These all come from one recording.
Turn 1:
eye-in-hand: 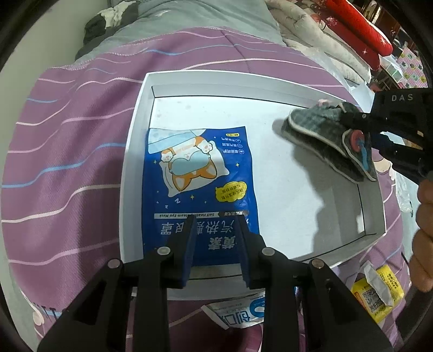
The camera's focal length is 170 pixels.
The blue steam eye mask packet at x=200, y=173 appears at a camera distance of 140 mm.
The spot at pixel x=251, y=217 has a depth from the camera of 135 mm.
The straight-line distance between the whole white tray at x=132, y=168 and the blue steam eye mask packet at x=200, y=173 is 56 mm.
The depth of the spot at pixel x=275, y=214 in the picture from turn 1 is 142 mm.
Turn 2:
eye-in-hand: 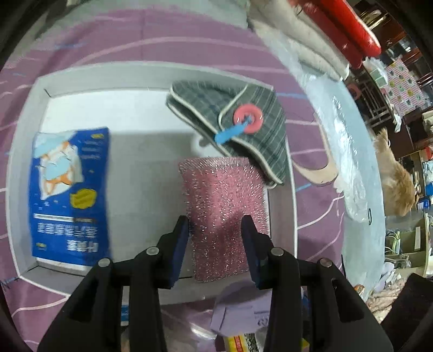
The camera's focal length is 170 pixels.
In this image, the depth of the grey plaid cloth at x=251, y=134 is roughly 132 mm.
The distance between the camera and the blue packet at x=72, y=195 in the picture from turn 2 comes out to 104 mm.
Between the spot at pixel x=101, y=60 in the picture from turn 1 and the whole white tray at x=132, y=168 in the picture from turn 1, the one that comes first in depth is the whole white tray at x=132, y=168 in the picture from turn 1.
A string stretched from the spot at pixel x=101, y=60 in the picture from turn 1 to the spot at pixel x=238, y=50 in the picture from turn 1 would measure 197 mm.
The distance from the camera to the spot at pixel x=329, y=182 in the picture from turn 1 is 161 mm.
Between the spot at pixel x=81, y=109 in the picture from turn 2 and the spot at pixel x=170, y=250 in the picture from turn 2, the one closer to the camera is the spot at pixel x=170, y=250 in the picture from turn 2.
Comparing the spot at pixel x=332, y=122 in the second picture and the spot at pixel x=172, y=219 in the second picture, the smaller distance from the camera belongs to the spot at pixel x=172, y=219 in the second picture.
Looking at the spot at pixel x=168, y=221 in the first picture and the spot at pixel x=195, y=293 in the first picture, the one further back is the spot at pixel x=168, y=221 in the first picture.
